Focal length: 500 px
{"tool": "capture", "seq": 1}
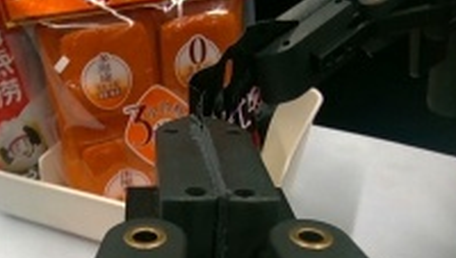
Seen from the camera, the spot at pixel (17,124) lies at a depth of thirty-four centimetres.
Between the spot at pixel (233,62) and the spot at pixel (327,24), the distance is three centimetres.
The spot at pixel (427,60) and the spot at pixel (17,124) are twenty-six centimetres apart.
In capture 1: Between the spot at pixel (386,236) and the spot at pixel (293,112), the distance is twelve centimetres.
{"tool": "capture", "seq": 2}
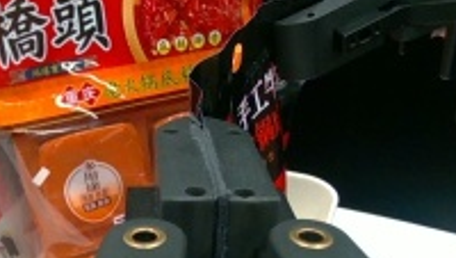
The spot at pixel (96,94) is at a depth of twenty-seven centimetres.
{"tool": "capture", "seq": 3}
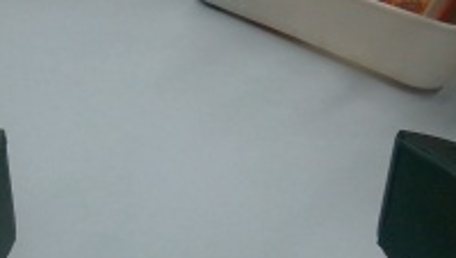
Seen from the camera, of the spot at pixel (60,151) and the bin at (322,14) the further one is the bin at (322,14).
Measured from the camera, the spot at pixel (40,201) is twenty-three centimetres away.
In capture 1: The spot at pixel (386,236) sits thirty-eight centimetres from the camera.
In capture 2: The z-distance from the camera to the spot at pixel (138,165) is twenty-nine centimetres.
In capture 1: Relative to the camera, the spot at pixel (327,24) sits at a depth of eighteen centimetres.
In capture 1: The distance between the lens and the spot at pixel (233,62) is eighteen centimetres.
